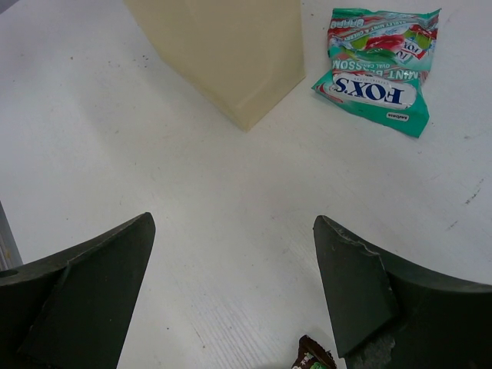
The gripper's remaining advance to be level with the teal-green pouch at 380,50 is 27.9cm.
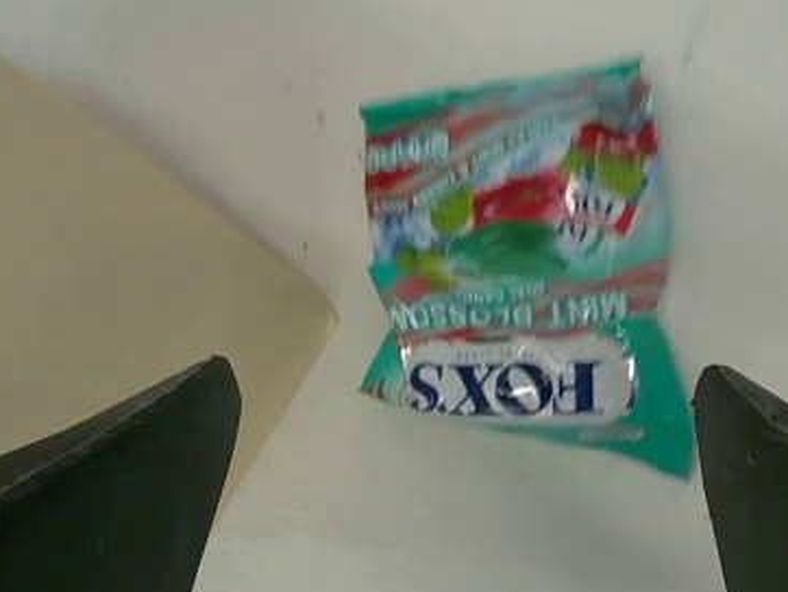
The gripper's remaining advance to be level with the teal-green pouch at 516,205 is 16.2cm.
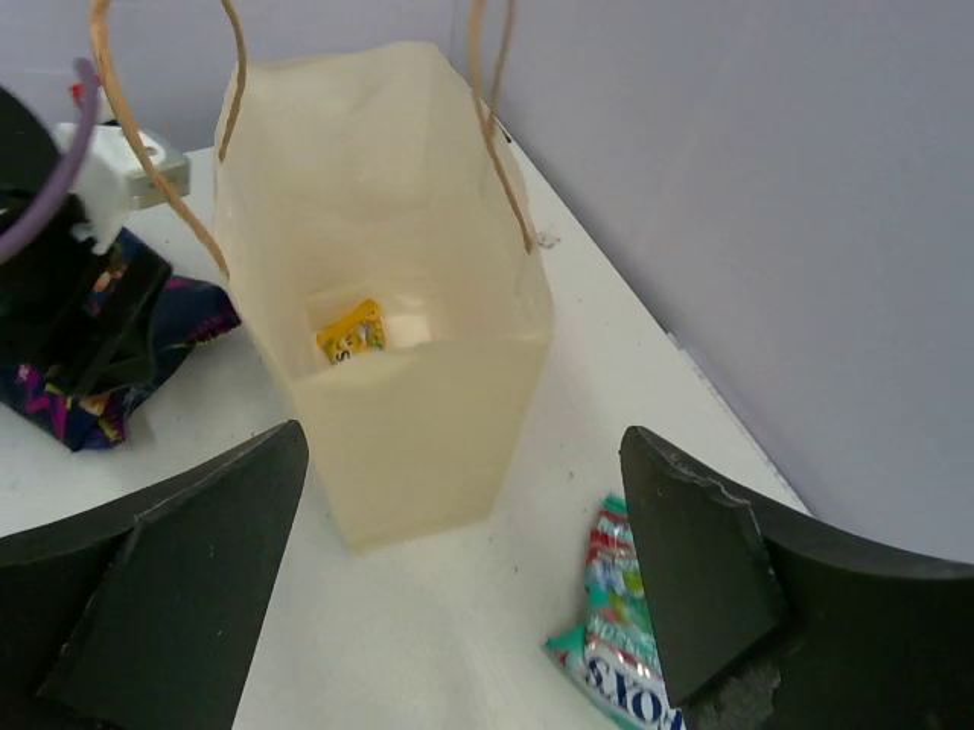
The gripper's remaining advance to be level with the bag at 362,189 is 27.8cm.
